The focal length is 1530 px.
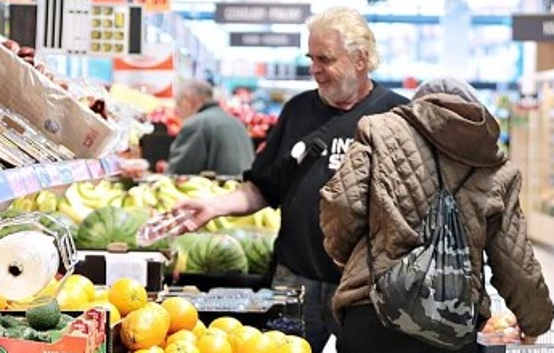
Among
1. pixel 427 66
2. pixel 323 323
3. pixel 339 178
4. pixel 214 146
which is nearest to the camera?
pixel 339 178

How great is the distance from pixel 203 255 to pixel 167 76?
33.3 feet

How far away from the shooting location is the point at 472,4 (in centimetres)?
3527

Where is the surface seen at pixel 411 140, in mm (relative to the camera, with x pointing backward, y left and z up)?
(-4133, -364, 97)

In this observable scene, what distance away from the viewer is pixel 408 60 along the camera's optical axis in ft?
122

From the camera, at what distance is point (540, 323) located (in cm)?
426

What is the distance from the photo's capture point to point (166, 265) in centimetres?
602

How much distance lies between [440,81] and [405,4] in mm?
32502

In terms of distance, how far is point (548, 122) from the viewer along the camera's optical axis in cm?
1815

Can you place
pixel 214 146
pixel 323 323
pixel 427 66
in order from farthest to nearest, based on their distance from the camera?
pixel 427 66
pixel 214 146
pixel 323 323

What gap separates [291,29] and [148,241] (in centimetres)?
2422

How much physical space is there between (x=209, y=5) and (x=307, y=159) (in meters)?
32.1

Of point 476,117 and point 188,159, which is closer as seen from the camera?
point 476,117

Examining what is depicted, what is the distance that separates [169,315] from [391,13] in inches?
1282

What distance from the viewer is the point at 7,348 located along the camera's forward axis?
377 cm

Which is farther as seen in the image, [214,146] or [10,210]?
[214,146]

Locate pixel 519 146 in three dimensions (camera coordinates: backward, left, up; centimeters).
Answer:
(-2086, -331, 40)

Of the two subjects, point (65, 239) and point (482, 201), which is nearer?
point (482, 201)

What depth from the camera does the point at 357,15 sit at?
4.83 meters

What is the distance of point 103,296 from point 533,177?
15.5 metres

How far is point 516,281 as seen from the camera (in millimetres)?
4191

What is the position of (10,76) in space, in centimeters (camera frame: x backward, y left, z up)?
(-454, 78, 29)

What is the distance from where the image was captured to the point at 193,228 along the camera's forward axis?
501 cm
